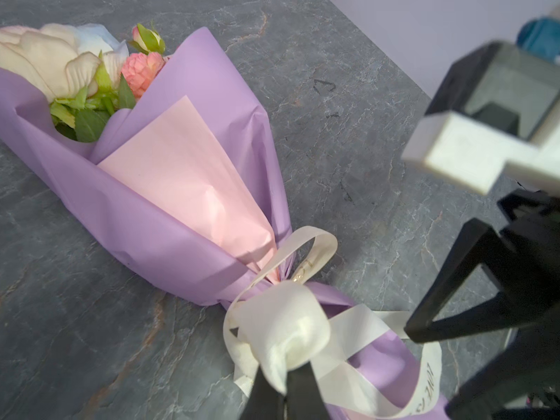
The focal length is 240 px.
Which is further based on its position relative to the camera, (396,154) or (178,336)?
(396,154)

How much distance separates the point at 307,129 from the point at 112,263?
0.917ft

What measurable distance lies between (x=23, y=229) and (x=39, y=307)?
0.216 feet

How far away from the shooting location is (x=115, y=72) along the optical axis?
0.758 ft

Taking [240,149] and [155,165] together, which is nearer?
[155,165]

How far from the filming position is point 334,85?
414 mm

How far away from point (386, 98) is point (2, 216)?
539mm

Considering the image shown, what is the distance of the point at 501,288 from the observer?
0.140 m

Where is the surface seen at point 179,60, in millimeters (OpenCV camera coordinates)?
(-79, -110, 184)

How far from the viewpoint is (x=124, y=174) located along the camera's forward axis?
0.168 m

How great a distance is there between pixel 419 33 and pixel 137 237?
0.660 meters

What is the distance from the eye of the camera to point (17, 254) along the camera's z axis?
19.1 cm

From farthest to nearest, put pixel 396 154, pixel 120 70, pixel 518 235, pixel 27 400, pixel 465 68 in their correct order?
1. pixel 396 154
2. pixel 120 70
3. pixel 27 400
4. pixel 518 235
5. pixel 465 68

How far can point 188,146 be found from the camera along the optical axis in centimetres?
15.9

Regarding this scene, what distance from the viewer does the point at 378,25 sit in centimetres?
54.2

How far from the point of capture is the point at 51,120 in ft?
0.628

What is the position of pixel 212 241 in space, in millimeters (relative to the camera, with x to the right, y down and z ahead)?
(-53, 23, 185)
